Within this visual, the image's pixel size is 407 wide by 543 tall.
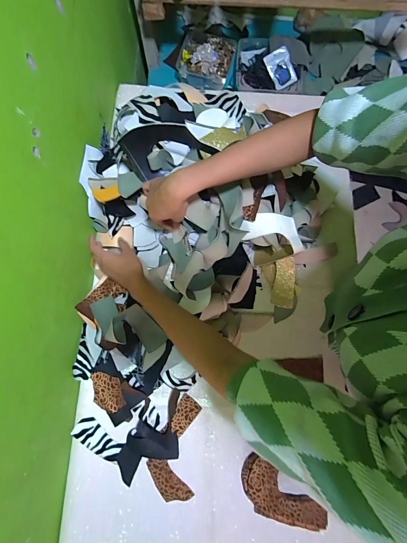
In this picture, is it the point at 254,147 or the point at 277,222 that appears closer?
the point at 254,147

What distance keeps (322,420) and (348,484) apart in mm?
48

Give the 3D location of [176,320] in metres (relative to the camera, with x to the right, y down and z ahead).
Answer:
(-0.041, 0.074, 0.422)

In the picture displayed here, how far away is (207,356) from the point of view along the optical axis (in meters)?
0.379

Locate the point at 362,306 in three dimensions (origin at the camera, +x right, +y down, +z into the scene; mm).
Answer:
(189, 41, 327)

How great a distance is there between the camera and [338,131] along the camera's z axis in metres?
0.338

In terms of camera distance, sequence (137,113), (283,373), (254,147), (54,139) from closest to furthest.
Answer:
(283,373) → (254,147) → (54,139) → (137,113)

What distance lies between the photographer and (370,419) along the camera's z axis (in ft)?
0.712

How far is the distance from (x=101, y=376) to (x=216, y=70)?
914mm

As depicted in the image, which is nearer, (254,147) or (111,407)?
(254,147)

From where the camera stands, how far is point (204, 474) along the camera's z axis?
21.44 inches

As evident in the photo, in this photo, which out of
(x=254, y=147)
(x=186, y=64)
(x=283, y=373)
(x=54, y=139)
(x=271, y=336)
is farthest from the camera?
(x=186, y=64)

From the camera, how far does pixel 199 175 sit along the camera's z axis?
1.334ft

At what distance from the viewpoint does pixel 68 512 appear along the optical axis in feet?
1.729

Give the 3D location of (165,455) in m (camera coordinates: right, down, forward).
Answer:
(-0.075, 0.362, 0.545)

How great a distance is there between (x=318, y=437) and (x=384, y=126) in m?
0.306

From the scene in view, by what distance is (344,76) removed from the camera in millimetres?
882

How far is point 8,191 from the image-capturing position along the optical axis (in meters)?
0.348

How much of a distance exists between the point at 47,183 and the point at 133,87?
451 millimetres

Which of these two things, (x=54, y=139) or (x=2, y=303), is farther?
(x=54, y=139)

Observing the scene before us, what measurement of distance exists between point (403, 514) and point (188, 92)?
2.338 feet

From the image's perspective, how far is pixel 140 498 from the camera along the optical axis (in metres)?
0.535

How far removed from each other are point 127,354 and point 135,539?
0.336 meters
